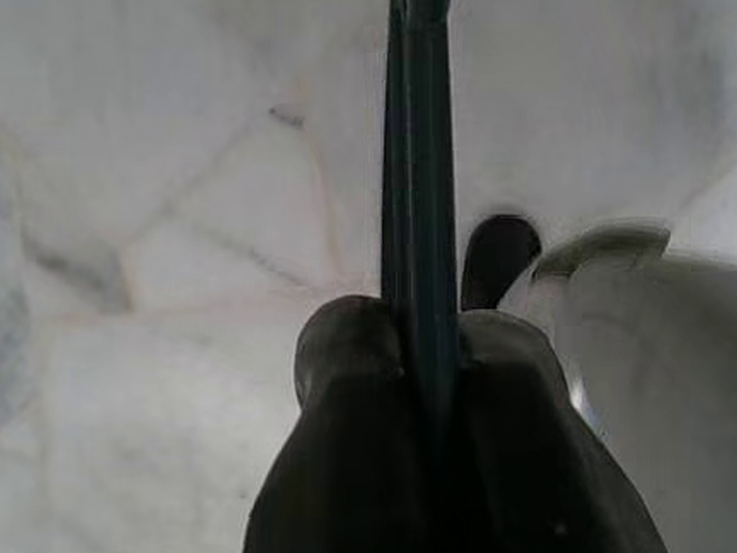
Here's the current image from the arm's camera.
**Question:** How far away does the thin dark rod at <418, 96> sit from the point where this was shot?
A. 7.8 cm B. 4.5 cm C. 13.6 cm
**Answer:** A

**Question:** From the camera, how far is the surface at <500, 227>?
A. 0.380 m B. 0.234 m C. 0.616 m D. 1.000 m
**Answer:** C

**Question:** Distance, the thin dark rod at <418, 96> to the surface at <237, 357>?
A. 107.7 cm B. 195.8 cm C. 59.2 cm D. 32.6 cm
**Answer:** C

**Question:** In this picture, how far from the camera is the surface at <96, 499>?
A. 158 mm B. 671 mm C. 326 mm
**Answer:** B

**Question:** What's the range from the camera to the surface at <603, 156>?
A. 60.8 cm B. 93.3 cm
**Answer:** A

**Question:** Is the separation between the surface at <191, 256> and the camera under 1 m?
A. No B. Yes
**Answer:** B

